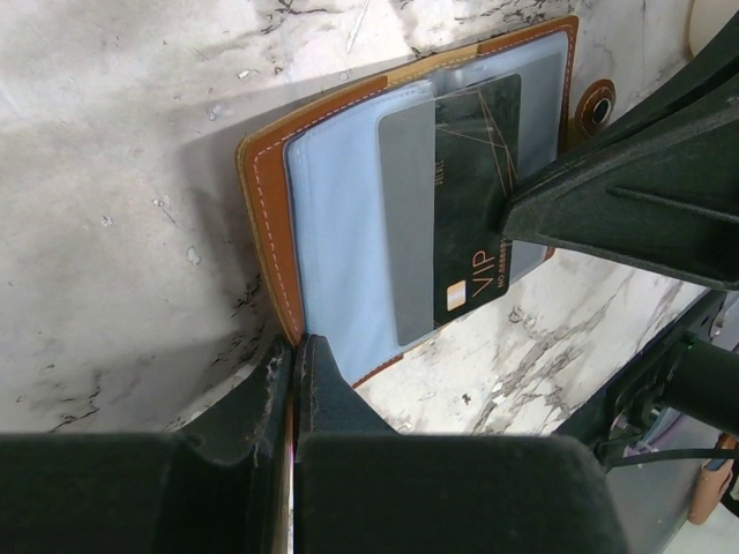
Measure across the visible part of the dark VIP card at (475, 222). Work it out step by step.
Actual size ≈ 8.2 cm
Edge pixels: (474, 308), (478, 85)
Size in pixels = √((478 - 474)² + (308 - 85)²) = 223 px
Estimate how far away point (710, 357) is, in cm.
39.5
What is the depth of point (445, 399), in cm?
23.3
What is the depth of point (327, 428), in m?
0.080
